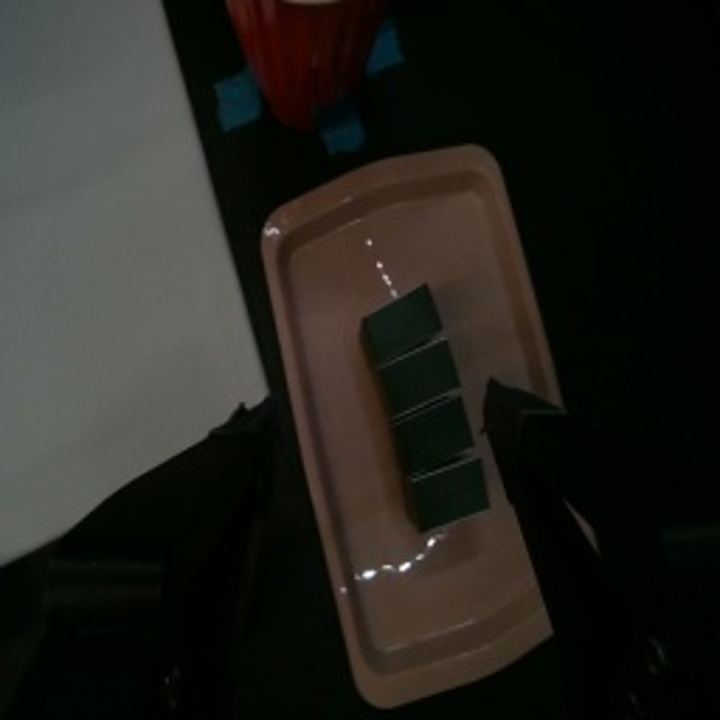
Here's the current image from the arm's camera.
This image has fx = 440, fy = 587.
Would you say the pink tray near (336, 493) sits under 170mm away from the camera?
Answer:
no
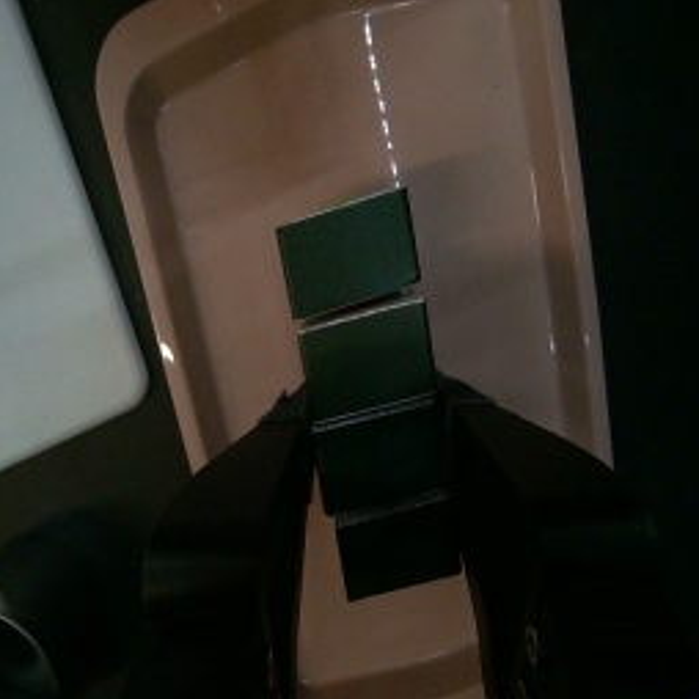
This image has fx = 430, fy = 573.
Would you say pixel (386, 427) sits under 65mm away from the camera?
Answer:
no
